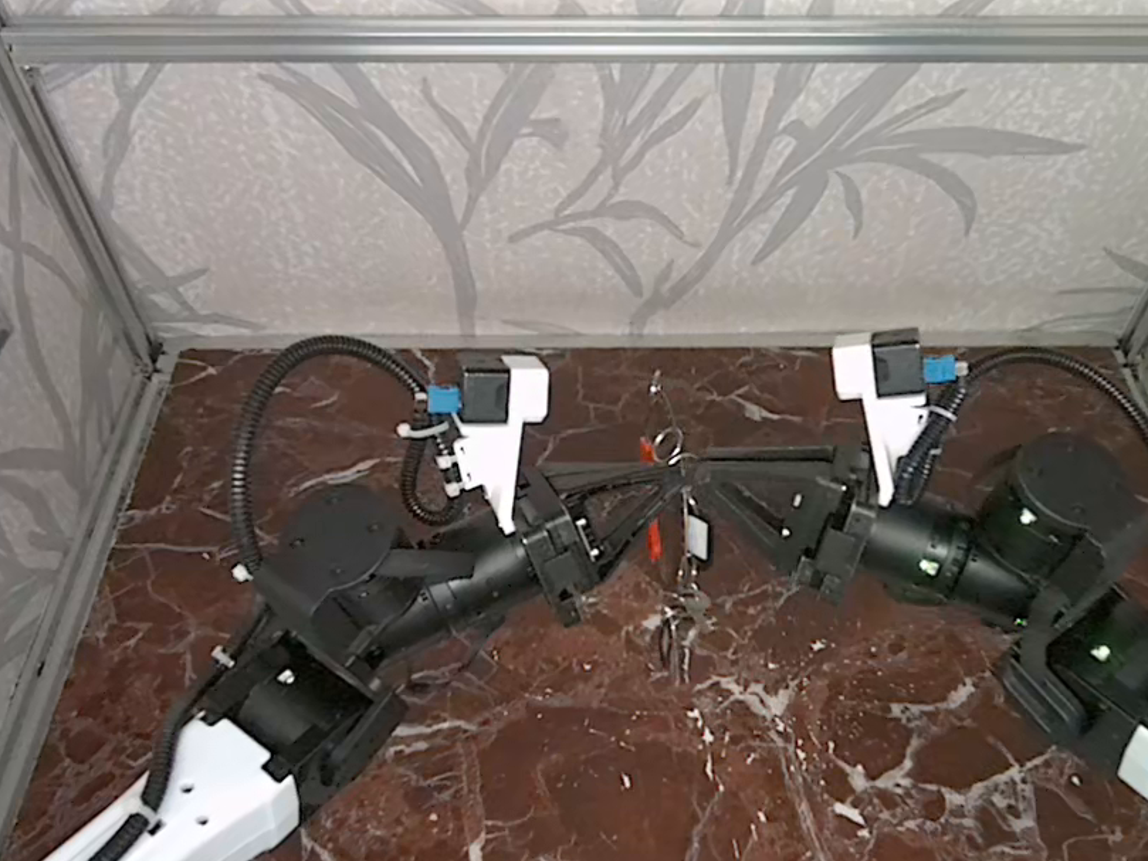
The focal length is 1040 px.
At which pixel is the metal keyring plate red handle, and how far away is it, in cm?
(670, 457), 61.2 cm
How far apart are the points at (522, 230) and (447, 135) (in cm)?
14.0
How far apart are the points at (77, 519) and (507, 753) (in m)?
0.57
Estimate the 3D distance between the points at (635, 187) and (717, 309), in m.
0.20
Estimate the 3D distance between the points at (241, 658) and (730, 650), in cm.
52.9
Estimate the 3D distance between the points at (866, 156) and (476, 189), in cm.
41.7
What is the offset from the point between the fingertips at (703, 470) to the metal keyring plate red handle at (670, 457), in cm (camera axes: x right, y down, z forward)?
-2.0, -0.8, -1.2
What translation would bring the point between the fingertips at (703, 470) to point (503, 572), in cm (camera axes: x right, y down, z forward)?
-11.5, 5.4, -5.3
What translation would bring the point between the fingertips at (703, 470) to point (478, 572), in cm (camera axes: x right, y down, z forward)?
-12.8, 5.4, -5.7
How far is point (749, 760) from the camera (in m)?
0.91
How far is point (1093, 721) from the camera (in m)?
0.53
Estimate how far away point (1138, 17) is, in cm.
97.8
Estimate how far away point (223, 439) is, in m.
1.16
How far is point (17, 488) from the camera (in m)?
1.04
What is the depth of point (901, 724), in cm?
93.9
